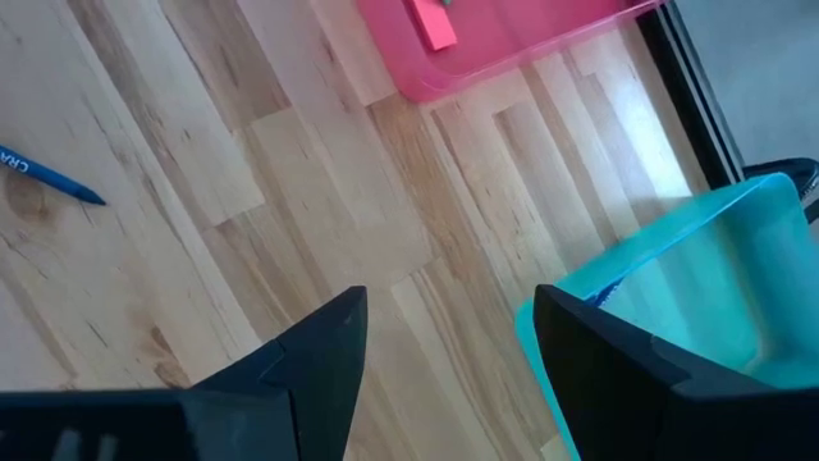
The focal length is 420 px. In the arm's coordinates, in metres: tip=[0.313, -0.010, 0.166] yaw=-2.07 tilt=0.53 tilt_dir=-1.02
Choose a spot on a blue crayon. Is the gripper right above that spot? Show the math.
Blue crayon: at (13, 159)
Going straight down, the gripper lands at: (358, 282)
Gap right in the image ≈ -0.189 m
Gap up in the image ≈ 0.067 m
Image right, in the arm's axes = (cos(yaw), sin(yaw)) = (cos(-2.07), sin(-2.07)) = (-0.479, -0.878)
Image up, in the arm's axes = (-sin(yaw), cos(yaw)) = (0.878, -0.479)
Move = gap right × image right + gap up × image up = -0.189 × (-0.479, -0.878) + 0.067 × (0.878, -0.479) = (0.149, 0.134) m
Goal = tip + move = (0.313, -0.010) + (0.149, 0.134) = (0.462, 0.124) m
Distance to move = √(0.149² + 0.134²) = 0.200 m
Lined up (within 0.02 m)? 0.200 ≥ 0.02, so no
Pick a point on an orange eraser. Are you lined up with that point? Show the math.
Orange eraser: at (430, 19)
Going straight down, the gripper lands at: (358, 282)
Gap right in the image ≈ 0.048 m
Gap up in the image ≈ 0.192 m
Image right, in the arm's axes = (cos(yaw), sin(yaw)) = (cos(-2.07), sin(-2.07)) = (-0.479, -0.878)
Image up, in the arm's axes = (-sin(yaw), cos(yaw)) = (0.878, -0.479)
Move = gap right × image right + gap up × image up = 0.048 × (-0.479, -0.878) + 0.192 × (0.878, -0.479) = (0.146, -0.134) m
Goal = tip + move = (0.313, -0.010) + (0.146, -0.134) = (0.459, -0.144) m
Distance to move = √(0.146² + (-0.134)²) = 0.198 m
Lined up (within 0.02 m)? 0.198 ≥ 0.02, so no
